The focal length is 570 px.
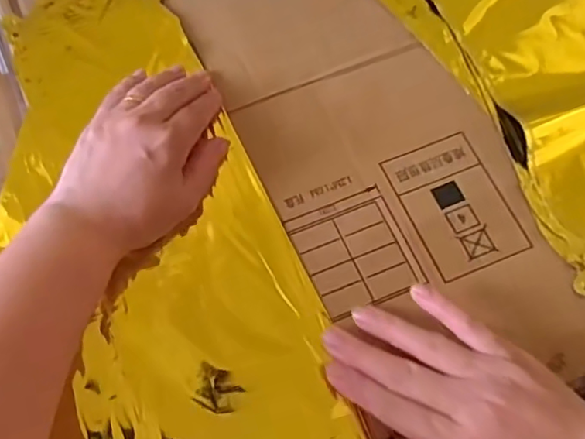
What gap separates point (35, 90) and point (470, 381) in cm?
33.2

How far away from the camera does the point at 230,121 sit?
397mm

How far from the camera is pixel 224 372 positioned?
34.1 cm

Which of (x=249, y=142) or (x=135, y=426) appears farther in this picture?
(x=249, y=142)

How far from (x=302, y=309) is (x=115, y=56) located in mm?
226

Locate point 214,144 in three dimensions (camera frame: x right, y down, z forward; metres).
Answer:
(-0.056, -0.051, 0.382)

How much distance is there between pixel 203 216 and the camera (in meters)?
0.371

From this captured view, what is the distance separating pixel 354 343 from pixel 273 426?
0.224 feet

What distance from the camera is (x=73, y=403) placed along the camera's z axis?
1.056 ft

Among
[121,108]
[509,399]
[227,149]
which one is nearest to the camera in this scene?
[509,399]

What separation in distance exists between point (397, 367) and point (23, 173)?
0.265 m

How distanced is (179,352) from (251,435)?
0.064 m

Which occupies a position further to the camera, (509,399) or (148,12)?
(148,12)

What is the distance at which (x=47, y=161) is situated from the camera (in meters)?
0.363

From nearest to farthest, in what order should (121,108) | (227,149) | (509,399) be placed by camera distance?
1. (509,399)
2. (121,108)
3. (227,149)

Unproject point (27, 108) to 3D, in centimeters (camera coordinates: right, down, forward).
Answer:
(-18.8, -7.8, 37.4)

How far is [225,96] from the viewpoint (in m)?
0.405

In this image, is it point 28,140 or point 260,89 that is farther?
point 260,89

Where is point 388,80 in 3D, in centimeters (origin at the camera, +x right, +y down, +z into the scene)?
(6.5, -10.1, 42.7)

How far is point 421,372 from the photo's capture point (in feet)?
1.082

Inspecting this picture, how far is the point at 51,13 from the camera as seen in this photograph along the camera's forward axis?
0.402 metres

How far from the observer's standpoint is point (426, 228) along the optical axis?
1.289 feet

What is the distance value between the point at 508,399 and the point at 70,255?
243mm
